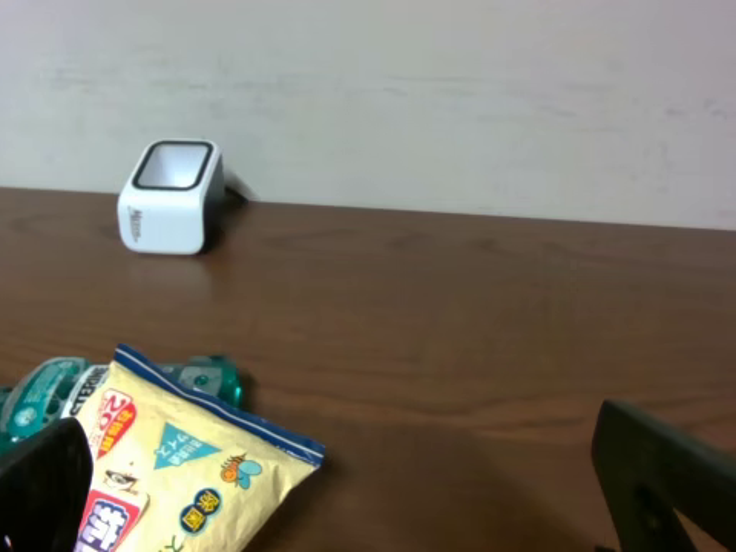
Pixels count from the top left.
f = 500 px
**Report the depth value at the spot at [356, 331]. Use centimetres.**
40.1 centimetres.

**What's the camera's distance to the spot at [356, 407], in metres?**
0.331 metres.

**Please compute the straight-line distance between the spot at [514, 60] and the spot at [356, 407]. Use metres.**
0.393 metres.

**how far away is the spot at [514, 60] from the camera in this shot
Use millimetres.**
519 millimetres.

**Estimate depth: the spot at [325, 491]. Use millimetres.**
275 millimetres.

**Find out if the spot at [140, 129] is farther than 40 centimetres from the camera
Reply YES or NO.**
YES.

